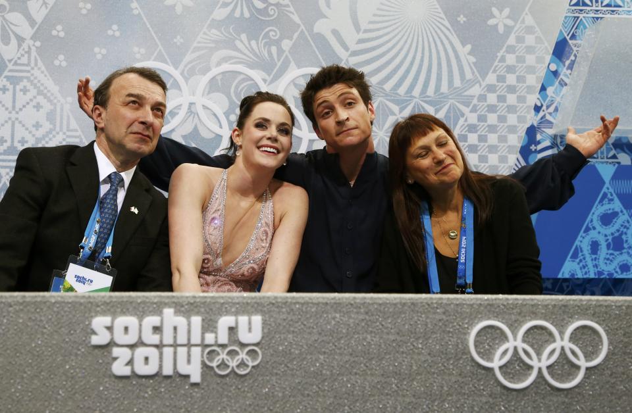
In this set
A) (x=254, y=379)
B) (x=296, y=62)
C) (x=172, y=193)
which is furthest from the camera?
(x=296, y=62)

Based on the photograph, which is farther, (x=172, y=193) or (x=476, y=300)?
(x=172, y=193)

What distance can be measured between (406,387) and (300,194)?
8.28 ft

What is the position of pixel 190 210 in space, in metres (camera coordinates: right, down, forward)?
(-0.46, 0.01, 4.10)

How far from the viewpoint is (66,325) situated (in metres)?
2.04

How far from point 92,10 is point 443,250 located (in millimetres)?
2660

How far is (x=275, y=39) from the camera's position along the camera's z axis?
19.8ft

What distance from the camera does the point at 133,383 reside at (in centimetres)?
206

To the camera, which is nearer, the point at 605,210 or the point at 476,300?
the point at 476,300

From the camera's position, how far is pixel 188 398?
207 centimetres

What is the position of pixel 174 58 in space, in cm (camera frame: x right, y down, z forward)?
(-76, -79, 596)

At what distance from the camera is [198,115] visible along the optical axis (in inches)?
236

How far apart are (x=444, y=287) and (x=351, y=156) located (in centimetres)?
88

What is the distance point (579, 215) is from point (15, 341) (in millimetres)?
4552

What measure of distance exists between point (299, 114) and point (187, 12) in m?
0.81

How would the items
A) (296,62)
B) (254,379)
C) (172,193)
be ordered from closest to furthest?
(254,379) < (172,193) < (296,62)

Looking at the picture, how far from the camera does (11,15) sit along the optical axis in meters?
5.85

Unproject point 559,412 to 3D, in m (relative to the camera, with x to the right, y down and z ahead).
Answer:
(0.47, 0.40, 2.15)

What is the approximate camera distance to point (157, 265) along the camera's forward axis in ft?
13.3

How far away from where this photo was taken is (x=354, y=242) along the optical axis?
14.8ft

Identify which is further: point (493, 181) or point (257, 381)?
point (493, 181)

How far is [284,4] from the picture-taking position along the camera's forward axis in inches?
241

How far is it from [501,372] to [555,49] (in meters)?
4.40
